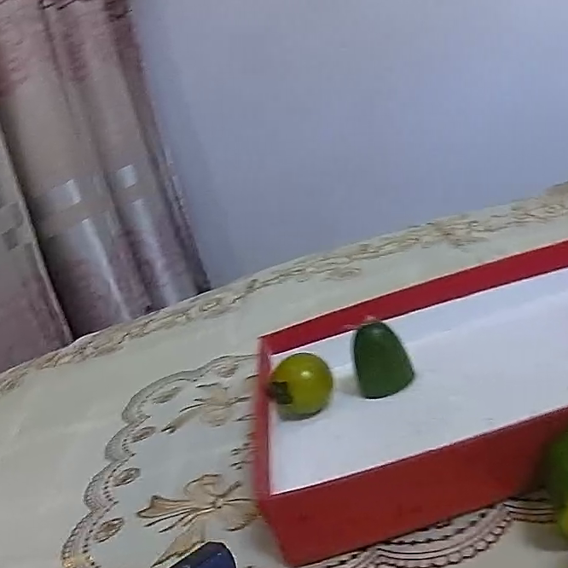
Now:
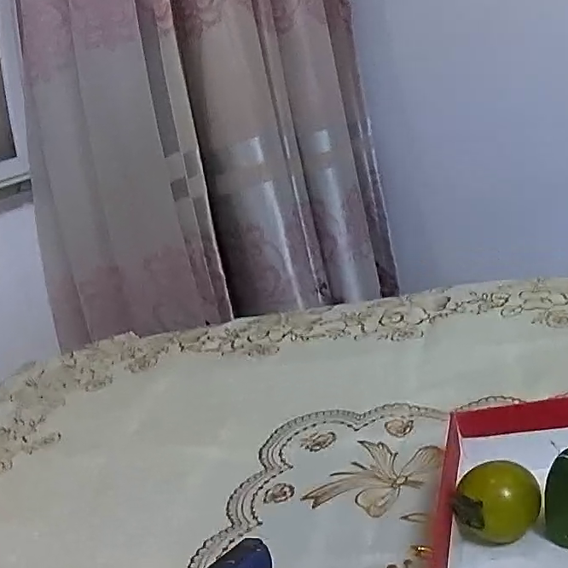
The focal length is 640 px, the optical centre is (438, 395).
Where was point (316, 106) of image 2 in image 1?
[119, 144]
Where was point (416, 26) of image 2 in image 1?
[200, 55]
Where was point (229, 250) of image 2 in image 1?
[62, 286]
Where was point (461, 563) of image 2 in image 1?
[283, 432]
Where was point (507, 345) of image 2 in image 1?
[305, 300]
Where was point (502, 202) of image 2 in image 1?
[298, 204]
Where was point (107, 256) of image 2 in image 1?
out of view
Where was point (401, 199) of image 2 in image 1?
[206, 219]
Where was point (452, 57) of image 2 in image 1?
[236, 79]
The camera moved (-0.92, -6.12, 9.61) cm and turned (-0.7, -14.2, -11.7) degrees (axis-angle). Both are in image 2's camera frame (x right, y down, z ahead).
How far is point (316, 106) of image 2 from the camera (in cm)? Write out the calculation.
In image 1: (119, 144)
Lens distortion: too large to triangulate
Depth: about 101.5 cm
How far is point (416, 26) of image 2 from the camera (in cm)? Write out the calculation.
In image 1: (200, 55)
Lens distortion: too large to triangulate
Depth: about 112.2 cm
